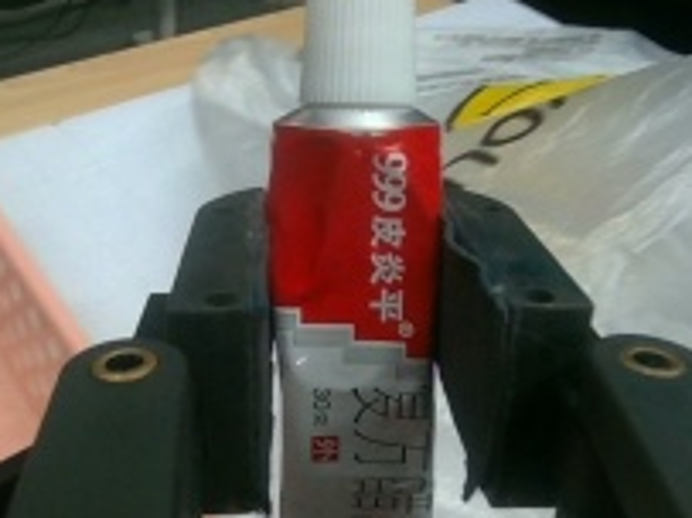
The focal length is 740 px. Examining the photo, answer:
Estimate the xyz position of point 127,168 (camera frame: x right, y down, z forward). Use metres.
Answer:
(-0.120, -0.049, 0.405)

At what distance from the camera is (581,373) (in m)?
0.076

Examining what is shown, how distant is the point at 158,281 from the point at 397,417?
10.35 inches

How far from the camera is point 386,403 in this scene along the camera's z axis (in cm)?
9.8

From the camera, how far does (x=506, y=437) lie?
0.080m

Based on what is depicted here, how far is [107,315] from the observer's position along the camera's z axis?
12.69 inches

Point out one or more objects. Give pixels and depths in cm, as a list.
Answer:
- ointment tube (349, 315): 9.8 cm

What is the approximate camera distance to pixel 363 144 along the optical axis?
8.7 cm

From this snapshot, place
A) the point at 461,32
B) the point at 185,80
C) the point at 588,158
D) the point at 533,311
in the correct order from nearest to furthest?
1. the point at 533,311
2. the point at 588,158
3. the point at 185,80
4. the point at 461,32

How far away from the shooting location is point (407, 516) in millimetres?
99

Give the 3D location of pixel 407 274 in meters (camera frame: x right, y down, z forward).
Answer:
(0.008, 0.002, 0.096)

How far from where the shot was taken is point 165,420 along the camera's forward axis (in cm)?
6.5

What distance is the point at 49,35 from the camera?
1.838m

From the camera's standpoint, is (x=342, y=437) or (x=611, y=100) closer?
(x=342, y=437)

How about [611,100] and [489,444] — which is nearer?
[489,444]

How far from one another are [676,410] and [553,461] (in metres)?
0.018

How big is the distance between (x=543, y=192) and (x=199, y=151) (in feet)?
0.730

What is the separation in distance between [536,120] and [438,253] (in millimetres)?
214
